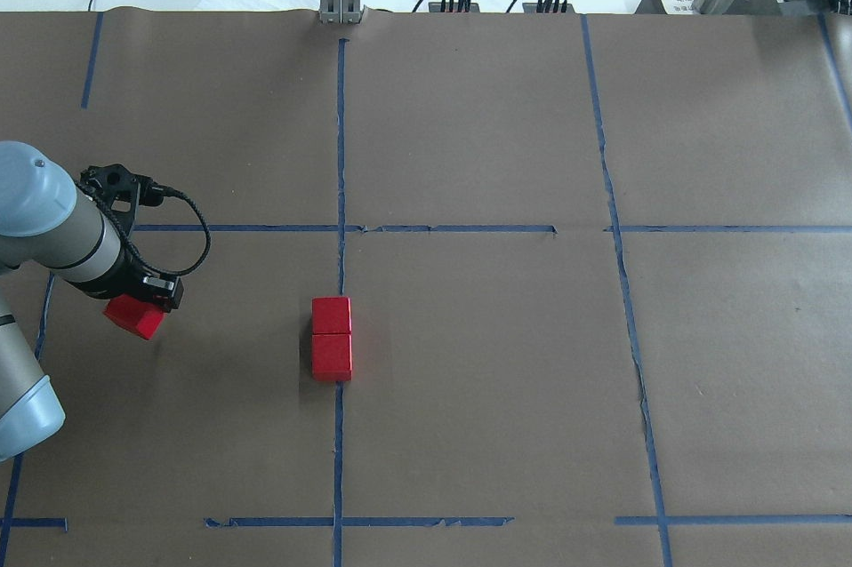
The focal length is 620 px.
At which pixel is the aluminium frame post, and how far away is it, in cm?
(338, 3), 99.2 cm
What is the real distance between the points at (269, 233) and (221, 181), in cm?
11.6
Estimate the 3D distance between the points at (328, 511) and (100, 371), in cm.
34.9
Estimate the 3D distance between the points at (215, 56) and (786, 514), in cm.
103.1
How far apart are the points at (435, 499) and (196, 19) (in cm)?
84.4
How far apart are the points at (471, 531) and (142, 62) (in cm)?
85.4
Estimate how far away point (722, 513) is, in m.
0.763
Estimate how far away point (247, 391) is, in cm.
81.5
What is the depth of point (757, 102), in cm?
98.2
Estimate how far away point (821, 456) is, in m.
0.790
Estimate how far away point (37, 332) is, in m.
0.837
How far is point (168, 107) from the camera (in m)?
0.971
